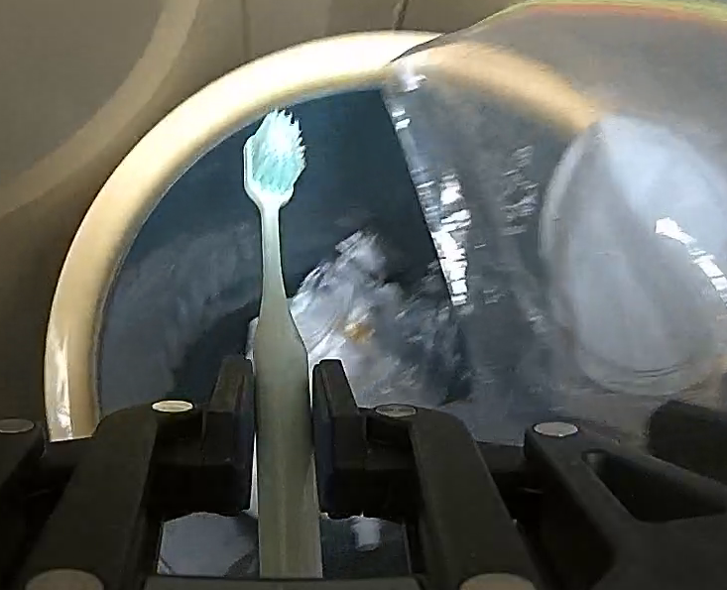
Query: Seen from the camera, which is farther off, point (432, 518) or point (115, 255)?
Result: point (115, 255)
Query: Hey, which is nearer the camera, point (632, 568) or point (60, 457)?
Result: point (632, 568)
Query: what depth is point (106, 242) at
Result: 28.0 cm
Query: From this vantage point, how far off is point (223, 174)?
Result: 33.1 cm
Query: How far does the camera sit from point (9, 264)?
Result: 27.2 cm
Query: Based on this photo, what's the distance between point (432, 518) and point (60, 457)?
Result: 5.0 cm
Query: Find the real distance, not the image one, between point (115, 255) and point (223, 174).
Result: 7.2 cm
